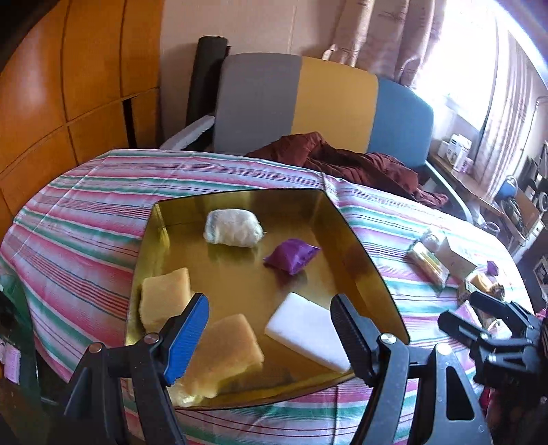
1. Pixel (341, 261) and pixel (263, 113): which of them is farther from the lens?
pixel (263, 113)
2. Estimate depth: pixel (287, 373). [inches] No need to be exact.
7 inches
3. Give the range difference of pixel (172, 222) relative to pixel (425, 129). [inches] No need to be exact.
-18 inches
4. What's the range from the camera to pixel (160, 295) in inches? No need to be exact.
8 inches
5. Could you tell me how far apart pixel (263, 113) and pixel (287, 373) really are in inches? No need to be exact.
39 inches
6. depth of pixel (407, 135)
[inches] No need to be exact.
31 inches
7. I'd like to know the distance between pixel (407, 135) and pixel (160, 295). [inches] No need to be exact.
46 inches
